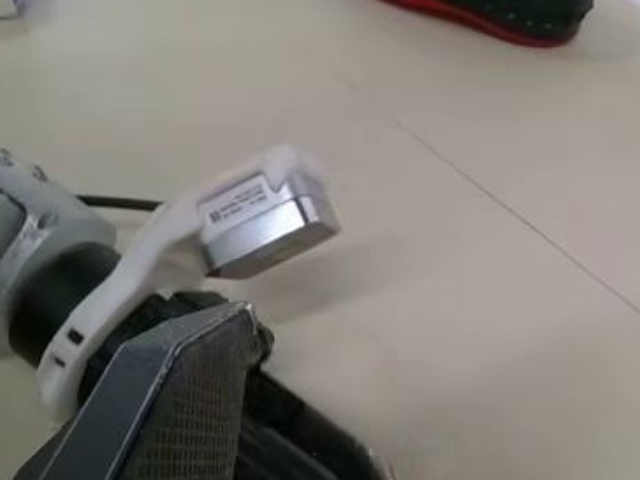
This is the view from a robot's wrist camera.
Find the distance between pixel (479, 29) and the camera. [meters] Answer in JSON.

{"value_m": 0.630}

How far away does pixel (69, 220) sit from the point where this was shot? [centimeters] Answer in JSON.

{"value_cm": 23.9}

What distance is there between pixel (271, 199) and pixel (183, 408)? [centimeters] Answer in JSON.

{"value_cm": 14.7}

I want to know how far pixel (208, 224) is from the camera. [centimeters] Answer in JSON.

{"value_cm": 22.0}

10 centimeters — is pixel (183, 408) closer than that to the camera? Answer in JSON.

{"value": true}

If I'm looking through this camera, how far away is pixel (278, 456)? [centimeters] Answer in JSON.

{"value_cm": 19.0}

